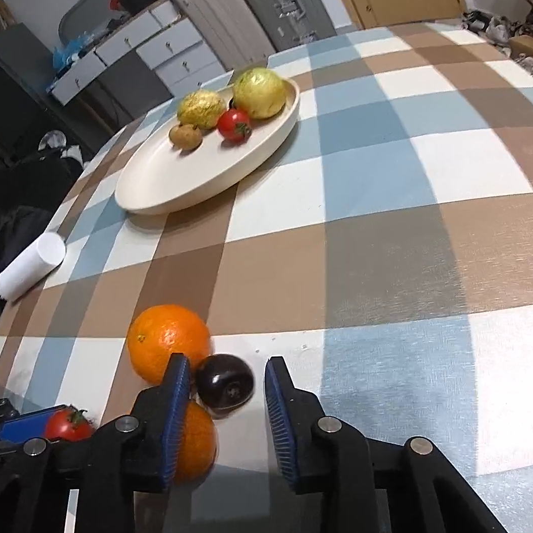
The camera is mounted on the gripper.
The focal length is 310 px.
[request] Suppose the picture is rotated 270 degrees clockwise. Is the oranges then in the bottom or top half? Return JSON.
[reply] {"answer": "bottom"}
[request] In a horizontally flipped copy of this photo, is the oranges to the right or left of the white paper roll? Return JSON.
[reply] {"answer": "left"}
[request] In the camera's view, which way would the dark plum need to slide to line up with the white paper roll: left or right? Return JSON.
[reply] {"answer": "left"}
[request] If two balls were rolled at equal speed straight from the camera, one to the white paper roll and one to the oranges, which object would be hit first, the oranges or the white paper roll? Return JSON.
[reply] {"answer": "the oranges"}
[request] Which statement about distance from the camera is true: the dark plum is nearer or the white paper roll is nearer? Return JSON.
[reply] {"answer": "the dark plum is nearer"}
